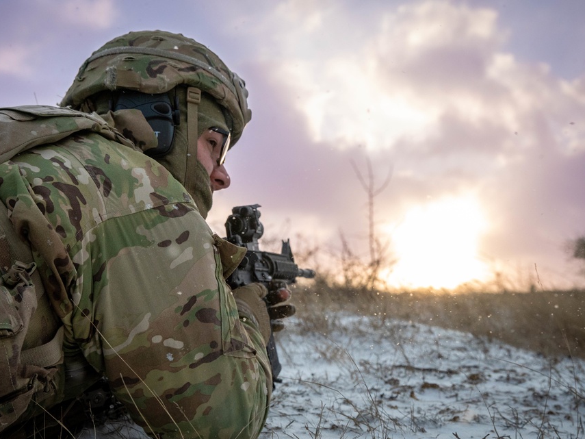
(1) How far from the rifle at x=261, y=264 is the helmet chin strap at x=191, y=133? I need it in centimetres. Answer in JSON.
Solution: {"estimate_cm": 29}
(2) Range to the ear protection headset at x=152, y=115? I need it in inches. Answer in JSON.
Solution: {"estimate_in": 35}
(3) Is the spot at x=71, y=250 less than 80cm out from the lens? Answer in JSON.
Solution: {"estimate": true}
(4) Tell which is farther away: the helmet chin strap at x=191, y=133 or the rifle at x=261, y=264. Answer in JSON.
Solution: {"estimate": "rifle"}
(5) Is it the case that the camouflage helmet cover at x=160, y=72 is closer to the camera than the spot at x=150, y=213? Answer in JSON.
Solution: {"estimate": false}
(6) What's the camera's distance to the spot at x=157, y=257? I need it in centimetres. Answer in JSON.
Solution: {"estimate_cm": 62}
